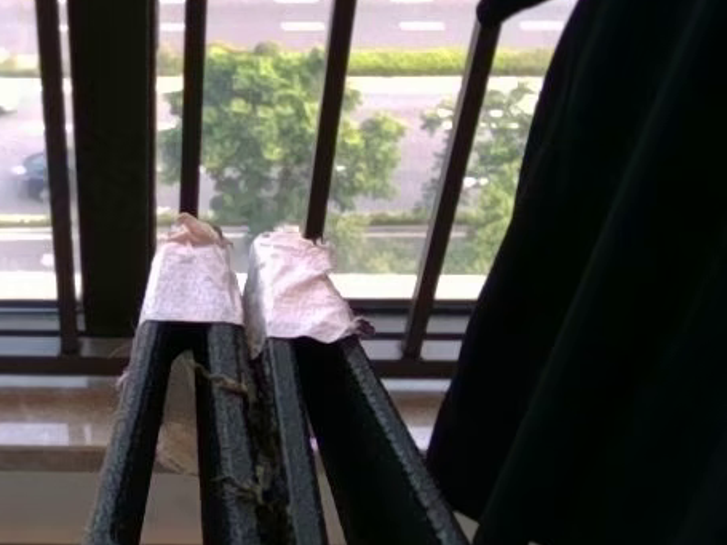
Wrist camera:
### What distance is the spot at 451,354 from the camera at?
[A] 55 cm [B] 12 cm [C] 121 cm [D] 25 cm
C

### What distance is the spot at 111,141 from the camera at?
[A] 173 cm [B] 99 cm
B

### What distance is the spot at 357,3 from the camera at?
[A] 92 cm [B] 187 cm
A

